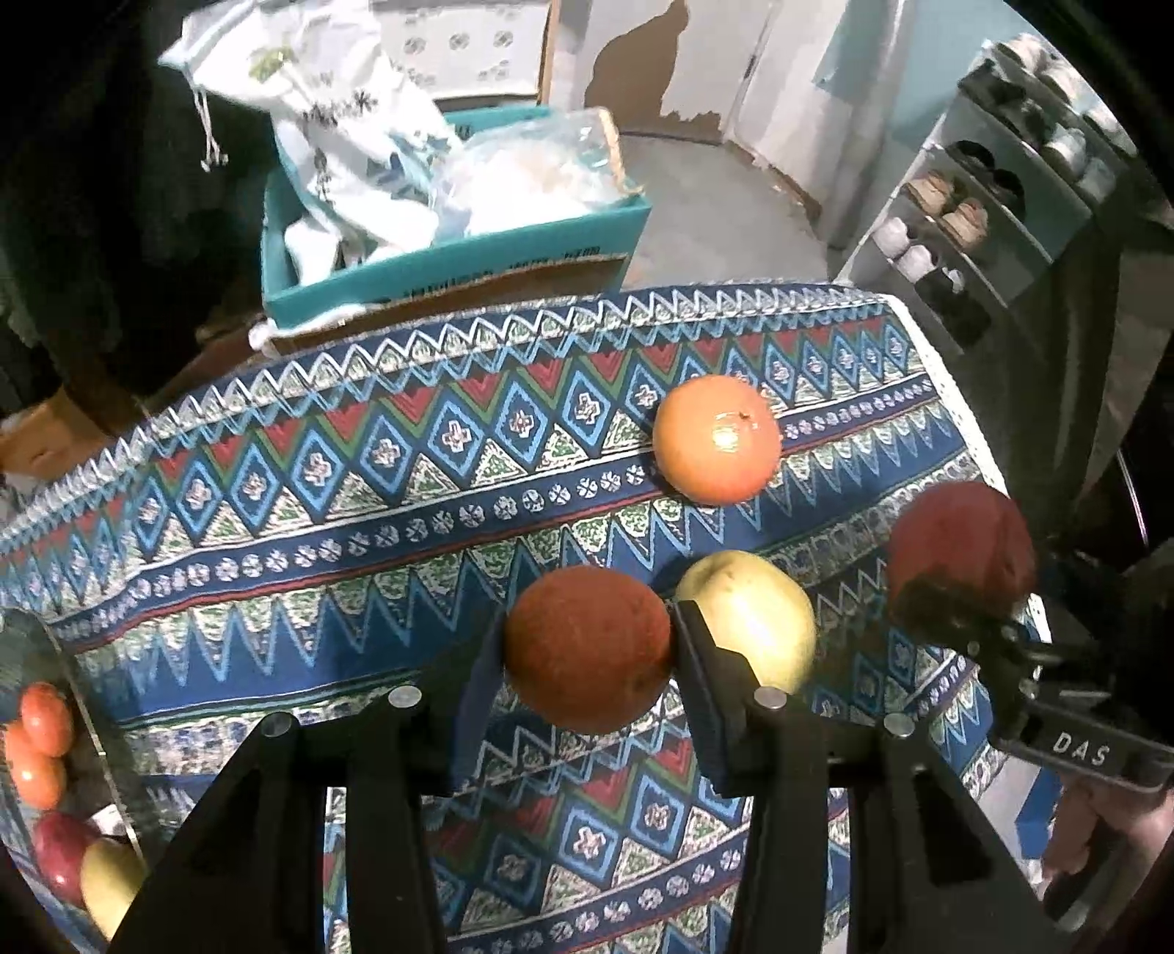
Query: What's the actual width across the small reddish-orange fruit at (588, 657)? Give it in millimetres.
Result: 40 millimetres
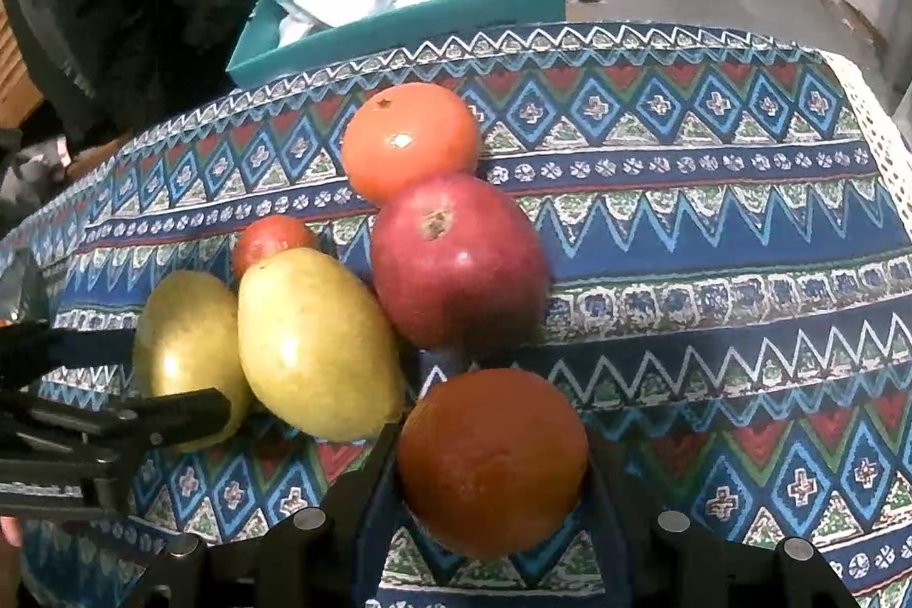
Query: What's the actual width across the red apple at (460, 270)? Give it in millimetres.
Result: 60 millimetres
